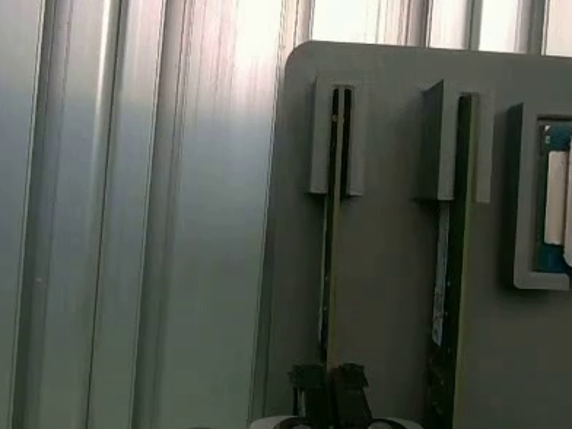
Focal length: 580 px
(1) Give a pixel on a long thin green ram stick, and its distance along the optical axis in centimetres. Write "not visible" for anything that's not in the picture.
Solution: (329, 229), 18.3 centimetres
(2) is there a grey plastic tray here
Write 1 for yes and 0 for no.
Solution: 1
